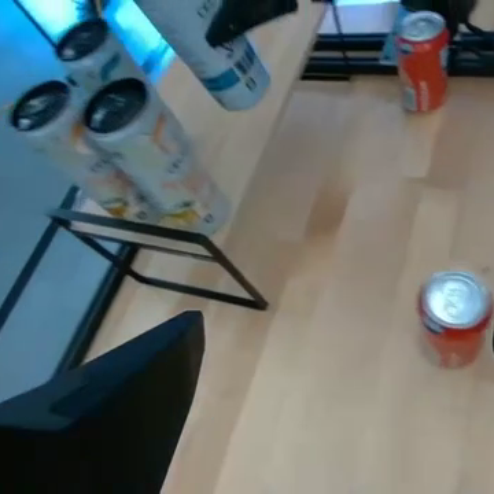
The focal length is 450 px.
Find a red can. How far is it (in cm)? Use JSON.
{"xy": [423, 40], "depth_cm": 54.0}
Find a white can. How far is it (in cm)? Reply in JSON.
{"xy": [227, 67], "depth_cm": 36.9}
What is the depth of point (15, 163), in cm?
225.1
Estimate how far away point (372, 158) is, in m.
0.623
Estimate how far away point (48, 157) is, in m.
0.367
